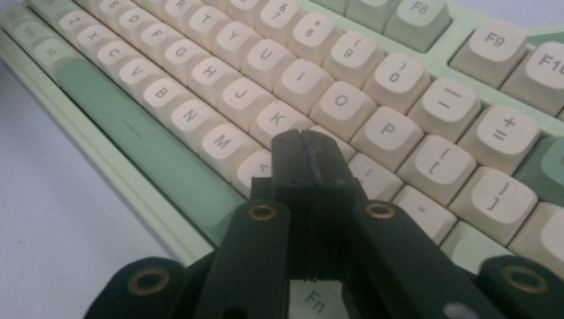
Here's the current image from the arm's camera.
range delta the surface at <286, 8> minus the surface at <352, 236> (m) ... 0.070
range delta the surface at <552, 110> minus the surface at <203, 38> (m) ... -0.040
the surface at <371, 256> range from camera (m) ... 0.062
